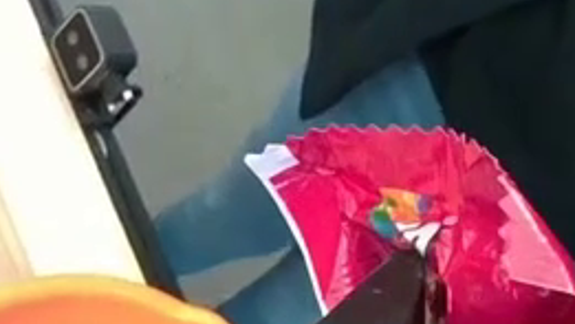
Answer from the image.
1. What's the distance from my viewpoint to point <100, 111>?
That's 0.515 meters.
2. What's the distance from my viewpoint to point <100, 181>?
That's 0.501 meters.
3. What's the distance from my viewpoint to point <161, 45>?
That's 1.775 meters.
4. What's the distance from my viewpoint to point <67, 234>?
That's 0.471 meters.
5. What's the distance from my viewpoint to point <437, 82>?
That's 0.615 meters.
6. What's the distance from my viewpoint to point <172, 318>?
That's 0.324 meters.
